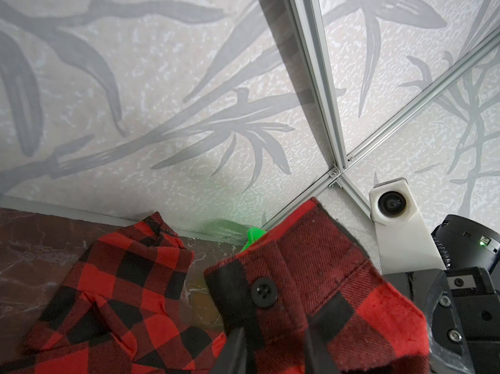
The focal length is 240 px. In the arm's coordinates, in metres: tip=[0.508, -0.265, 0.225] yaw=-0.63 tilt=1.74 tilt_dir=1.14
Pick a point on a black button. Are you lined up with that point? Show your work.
Black button: at (263, 289)
Going straight down, the gripper lands at: (273, 341)
Gap right in the picture ≈ -0.016 m
Gap up in the picture ≈ 0.006 m
Picture right, in the arm's axes = (cos(yaw), sin(yaw)) = (cos(-0.63), sin(-0.63)) = (0.808, -0.589)
Picture up, in the arm's axes = (-sin(yaw), cos(yaw)) = (0.589, 0.808)
Move = gap right × picture right + gap up × picture up = -0.016 × (0.808, -0.589) + 0.006 × (0.589, 0.808) = (-0.009, 0.014) m
Goal = tip + move = (0.508, -0.265) + (-0.009, 0.014) = (0.499, -0.251) m
Length of the move = √((-0.009)² + 0.014²) = 0.017 m
Lined up (within 0.02 m)? 0.017 < 0.02, so yes
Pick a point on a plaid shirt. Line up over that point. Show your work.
Plaid shirt: at (119, 359)
Going straight down, the gripper lands at: (273, 341)
Gap right in the picture ≈ -0.009 m
Gap up in the picture ≈ 0.121 m (as if seen from straight overhead; perspective puts the point's pixel below the landing spot)
Picture right, in the arm's axes = (cos(yaw), sin(yaw)) = (cos(-0.63), sin(-0.63)) = (0.808, -0.589)
Picture up, in the arm's axes = (-sin(yaw), cos(yaw)) = (0.589, 0.808)
Move = gap right × picture right + gap up × picture up = -0.009 × (0.808, -0.589) + 0.121 × (0.589, 0.808) = (0.064, 0.103) m
Goal = tip + move = (0.508, -0.265) + (0.064, 0.103) = (0.572, -0.162) m
Length of the move = √(0.064² + 0.103²) = 0.121 m
Lined up before moving (within 0.02 m)? 0.121 ≥ 0.02, so no
